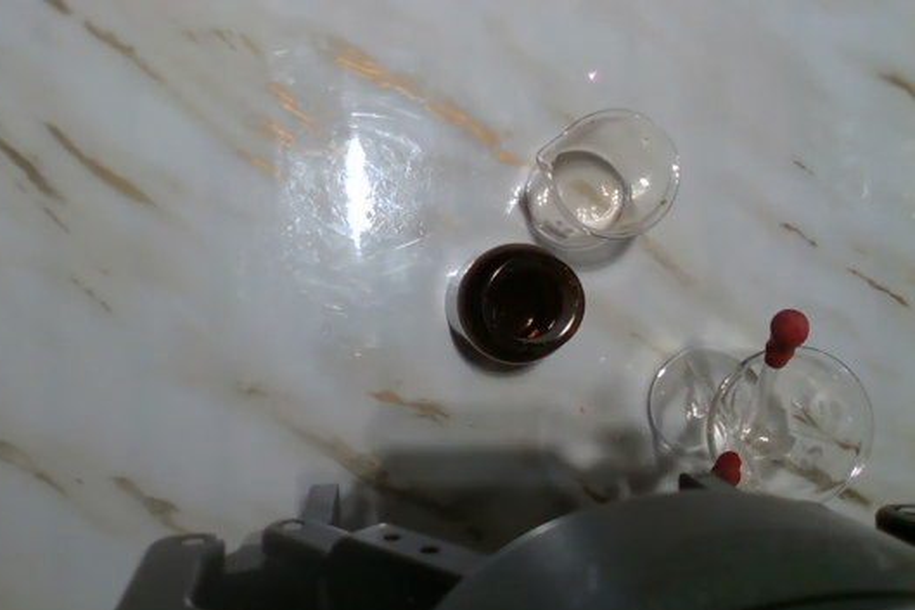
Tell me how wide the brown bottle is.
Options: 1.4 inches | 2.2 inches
2.2 inches
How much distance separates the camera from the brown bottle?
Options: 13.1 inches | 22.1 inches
13.1 inches
